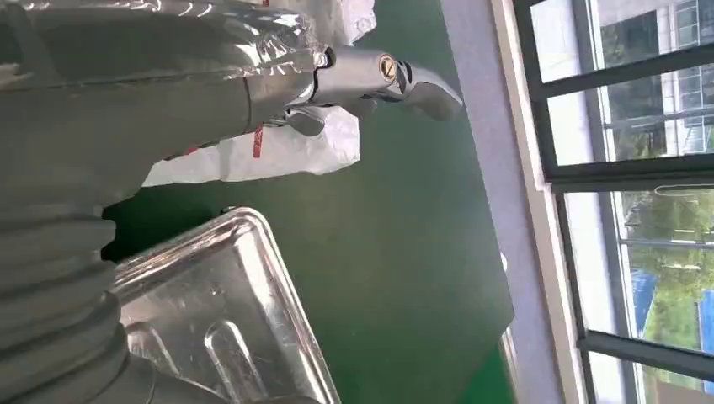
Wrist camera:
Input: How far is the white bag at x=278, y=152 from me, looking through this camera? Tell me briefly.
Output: It's roughly 0.19 m from the lens.
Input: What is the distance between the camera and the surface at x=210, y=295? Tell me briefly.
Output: Roughly 0.23 m from the viewpoint.
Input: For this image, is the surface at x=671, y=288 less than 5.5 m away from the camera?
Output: yes
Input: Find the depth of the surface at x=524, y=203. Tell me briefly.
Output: About 2.32 m.
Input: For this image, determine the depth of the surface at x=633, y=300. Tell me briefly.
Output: I'd say 2.52 m.
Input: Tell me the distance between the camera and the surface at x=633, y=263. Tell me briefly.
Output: Close to 2.47 m.
